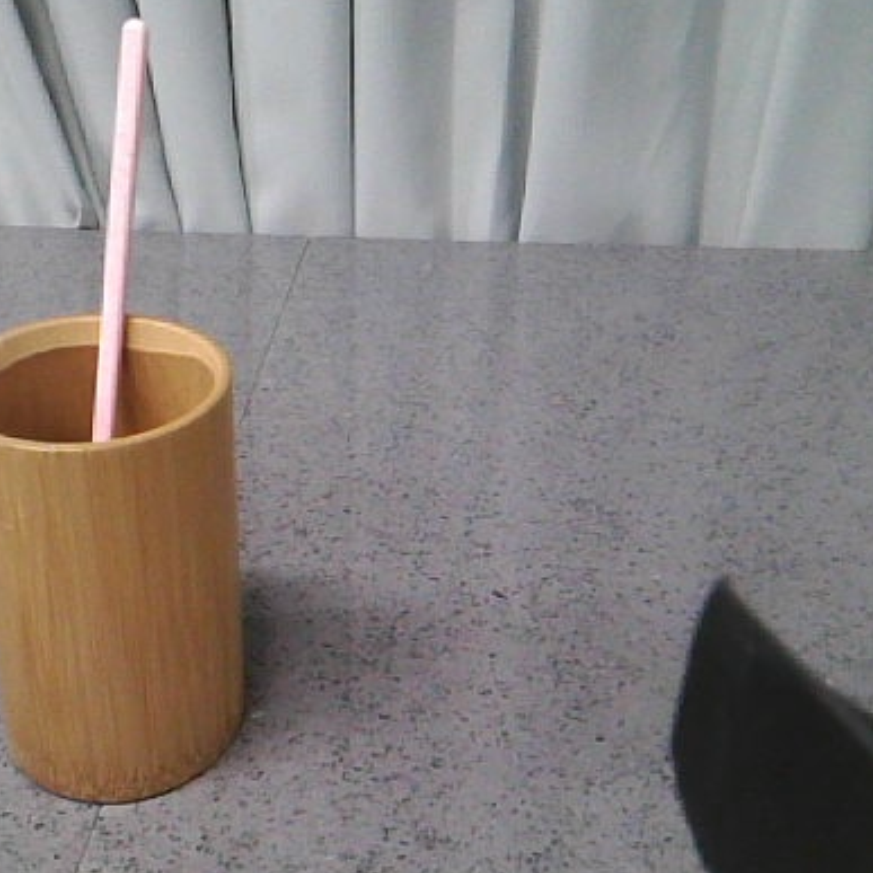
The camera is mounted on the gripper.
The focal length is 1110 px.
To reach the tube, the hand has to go left.
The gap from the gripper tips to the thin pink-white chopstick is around 23.2 cm.
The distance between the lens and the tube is 30.0 cm.
